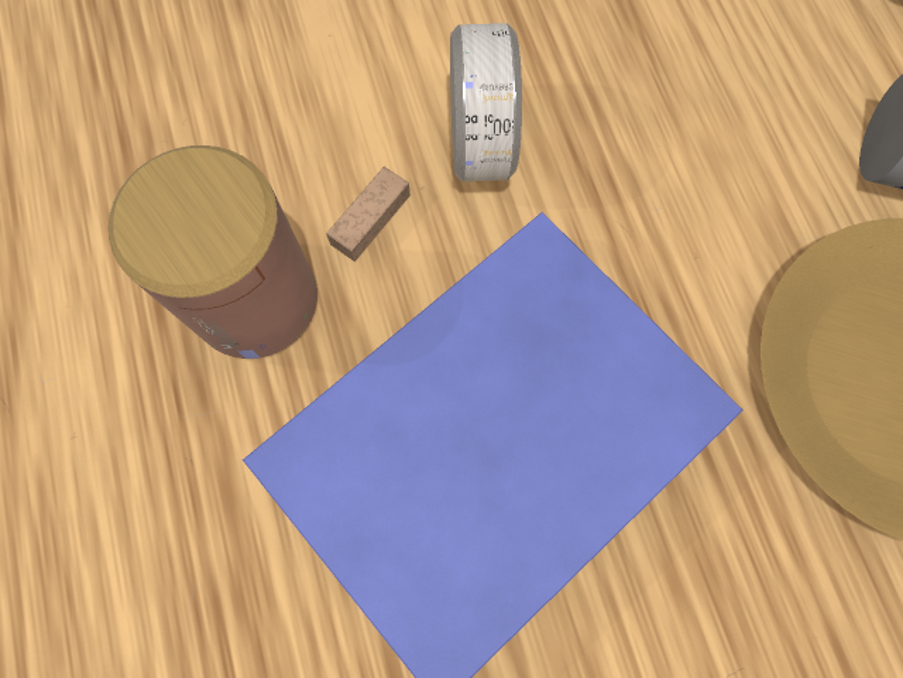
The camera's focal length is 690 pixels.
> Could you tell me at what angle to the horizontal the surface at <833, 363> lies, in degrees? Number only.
0
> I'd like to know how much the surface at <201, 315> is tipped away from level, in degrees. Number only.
90
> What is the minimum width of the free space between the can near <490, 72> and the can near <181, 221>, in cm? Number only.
9.7
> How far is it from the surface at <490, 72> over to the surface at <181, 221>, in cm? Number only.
17.1
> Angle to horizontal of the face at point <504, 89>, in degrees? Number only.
26
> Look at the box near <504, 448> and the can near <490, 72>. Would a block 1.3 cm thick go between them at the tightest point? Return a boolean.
true
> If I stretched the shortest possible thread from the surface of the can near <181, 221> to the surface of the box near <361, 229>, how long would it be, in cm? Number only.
1.8
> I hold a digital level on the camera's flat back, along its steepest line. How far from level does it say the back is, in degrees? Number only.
17
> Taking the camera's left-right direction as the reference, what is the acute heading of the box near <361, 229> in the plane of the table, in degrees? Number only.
54
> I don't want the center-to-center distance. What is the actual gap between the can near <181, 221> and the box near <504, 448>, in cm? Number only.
4.2
